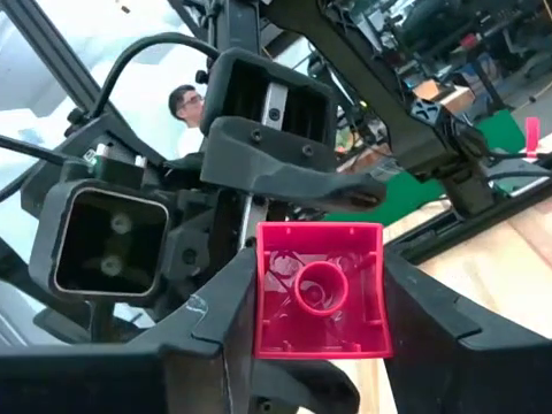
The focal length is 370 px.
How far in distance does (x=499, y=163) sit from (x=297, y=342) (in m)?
0.50

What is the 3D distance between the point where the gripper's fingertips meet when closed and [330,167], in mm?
74

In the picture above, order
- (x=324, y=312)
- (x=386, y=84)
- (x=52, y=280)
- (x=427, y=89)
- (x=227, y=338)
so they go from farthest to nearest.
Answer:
(x=427, y=89) → (x=386, y=84) → (x=52, y=280) → (x=324, y=312) → (x=227, y=338)

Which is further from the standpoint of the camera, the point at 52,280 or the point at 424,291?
the point at 52,280

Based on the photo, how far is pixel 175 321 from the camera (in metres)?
0.07

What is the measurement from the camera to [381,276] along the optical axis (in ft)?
0.30

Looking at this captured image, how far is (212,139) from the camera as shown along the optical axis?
0.15 meters

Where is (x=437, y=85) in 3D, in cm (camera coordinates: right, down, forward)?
(69.2, -52.0, 157.8)

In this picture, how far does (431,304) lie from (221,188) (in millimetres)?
112

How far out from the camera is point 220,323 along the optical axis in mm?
64

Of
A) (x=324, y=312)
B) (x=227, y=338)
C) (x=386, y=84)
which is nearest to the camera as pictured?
(x=227, y=338)

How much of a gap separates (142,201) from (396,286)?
0.12m

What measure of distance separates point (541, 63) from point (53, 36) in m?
3.94

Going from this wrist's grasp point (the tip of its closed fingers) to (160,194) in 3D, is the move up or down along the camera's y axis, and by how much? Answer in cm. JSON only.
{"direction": "up", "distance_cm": 2.3}

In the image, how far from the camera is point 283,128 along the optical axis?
181mm

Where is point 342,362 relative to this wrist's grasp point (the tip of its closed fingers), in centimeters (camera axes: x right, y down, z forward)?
(6.2, 15.9, 31.5)

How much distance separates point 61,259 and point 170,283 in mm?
44

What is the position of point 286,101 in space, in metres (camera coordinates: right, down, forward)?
(0.005, -0.050, 0.179)

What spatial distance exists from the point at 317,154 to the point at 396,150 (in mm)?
313

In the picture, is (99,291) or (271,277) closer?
(271,277)

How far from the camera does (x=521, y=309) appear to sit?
32.2 centimetres

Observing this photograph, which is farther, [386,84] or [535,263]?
[386,84]

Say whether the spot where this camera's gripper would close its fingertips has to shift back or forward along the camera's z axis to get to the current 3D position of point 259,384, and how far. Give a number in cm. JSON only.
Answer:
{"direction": "forward", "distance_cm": 3.6}

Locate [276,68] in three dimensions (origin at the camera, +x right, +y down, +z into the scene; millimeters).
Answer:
(0, -64, 172)

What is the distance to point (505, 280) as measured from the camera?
36.8 centimetres

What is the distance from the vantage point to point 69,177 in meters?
0.16

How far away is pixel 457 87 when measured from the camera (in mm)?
1429
